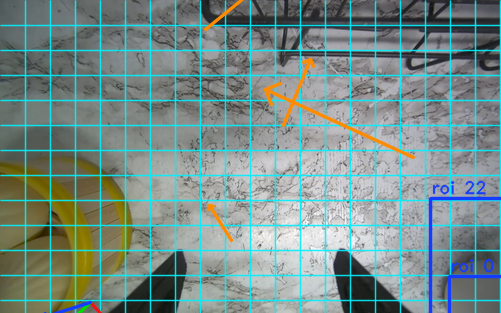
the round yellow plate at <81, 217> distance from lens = 0.17 metres
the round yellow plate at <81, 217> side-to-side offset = 0.17 metres to the left
